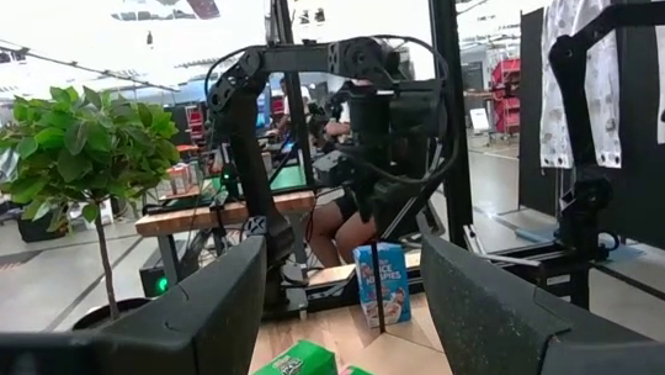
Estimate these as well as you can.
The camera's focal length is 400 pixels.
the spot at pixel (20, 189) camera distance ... 0.448 meters.
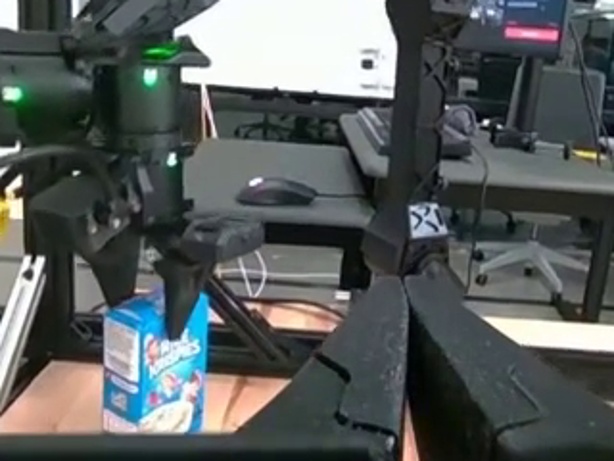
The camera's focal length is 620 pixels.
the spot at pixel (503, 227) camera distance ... 4.135 meters.
